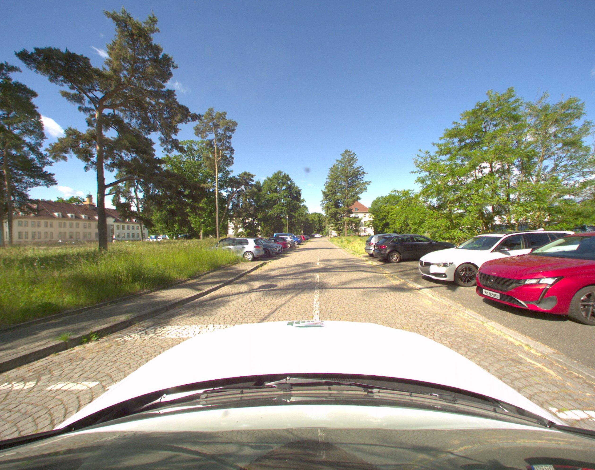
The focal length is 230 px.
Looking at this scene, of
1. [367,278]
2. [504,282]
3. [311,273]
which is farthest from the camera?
[311,273]

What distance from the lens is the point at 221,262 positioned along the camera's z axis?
11.1 metres

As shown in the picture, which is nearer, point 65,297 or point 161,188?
point 65,297

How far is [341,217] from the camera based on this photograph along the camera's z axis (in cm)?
7784

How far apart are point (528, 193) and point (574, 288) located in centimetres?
1348

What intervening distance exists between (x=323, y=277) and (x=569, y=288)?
5853 mm

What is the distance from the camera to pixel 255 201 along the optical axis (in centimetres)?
7417

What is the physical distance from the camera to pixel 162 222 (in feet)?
259

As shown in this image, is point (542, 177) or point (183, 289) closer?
point (183, 289)

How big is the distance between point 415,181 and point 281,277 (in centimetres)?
1347

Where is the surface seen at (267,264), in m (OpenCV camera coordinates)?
(-1.69, 1.63, 12.86)

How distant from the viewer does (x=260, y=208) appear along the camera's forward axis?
77.0 m

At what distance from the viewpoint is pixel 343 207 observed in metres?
74.8

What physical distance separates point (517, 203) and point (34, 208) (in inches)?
2549

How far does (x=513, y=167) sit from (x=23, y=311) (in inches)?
1063

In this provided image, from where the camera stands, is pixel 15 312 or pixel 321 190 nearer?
pixel 15 312

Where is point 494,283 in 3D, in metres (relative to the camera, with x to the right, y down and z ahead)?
(3.86, 0.93, 4.38)

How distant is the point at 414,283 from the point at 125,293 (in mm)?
8271

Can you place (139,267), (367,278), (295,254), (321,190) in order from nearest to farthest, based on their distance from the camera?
(139,267) < (367,278) < (295,254) < (321,190)

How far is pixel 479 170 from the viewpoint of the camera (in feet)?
51.2

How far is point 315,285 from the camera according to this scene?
708cm

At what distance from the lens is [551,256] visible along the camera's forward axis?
14.1 ft

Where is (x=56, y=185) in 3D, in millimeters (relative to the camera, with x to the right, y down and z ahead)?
(-41292, -8339, 40155)
